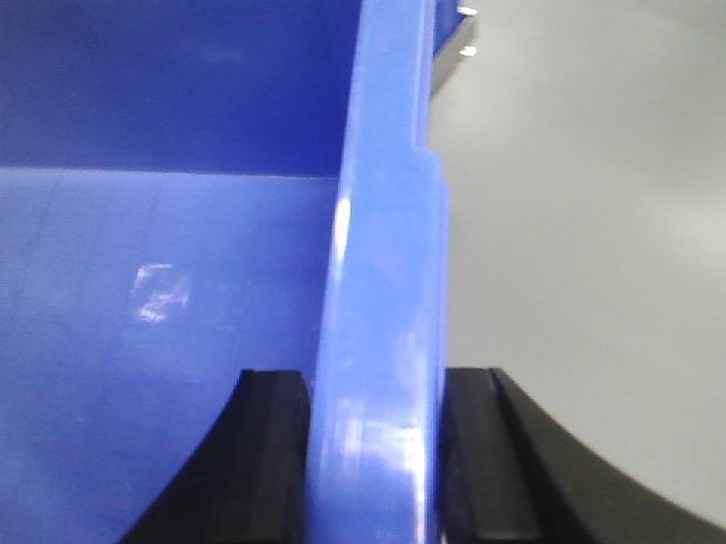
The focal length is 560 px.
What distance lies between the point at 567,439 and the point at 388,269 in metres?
0.046

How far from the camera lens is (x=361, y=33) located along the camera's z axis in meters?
0.146

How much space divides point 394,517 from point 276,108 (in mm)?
203

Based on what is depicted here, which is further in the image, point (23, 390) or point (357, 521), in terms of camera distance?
point (23, 390)

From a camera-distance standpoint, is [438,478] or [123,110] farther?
[123,110]

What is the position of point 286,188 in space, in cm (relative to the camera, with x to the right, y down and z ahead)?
(-4.3, -3.8, 31.5)

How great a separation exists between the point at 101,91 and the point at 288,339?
0.478 feet

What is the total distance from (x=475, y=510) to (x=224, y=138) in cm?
24.0

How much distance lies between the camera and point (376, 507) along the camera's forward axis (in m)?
0.091

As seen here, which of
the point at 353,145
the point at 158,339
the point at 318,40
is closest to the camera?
the point at 353,145

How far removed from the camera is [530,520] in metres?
0.076

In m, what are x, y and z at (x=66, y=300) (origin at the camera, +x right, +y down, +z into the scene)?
(-0.158, 0.023, 0.303)

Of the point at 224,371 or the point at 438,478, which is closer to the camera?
the point at 438,478

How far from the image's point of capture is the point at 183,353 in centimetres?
27.8

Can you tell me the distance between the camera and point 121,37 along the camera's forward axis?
0.232 metres

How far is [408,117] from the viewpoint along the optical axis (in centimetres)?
12.9

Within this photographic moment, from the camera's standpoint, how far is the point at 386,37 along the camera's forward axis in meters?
0.142

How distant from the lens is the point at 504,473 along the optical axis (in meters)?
0.085

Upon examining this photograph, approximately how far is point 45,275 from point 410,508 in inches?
11.24

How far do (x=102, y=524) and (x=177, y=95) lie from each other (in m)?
0.196

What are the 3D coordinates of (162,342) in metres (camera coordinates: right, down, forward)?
(-0.100, 0.043, 0.281)

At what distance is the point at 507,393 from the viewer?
103 millimetres

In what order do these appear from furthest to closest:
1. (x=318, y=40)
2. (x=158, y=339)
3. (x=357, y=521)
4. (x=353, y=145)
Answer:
(x=158, y=339) → (x=318, y=40) → (x=353, y=145) → (x=357, y=521)
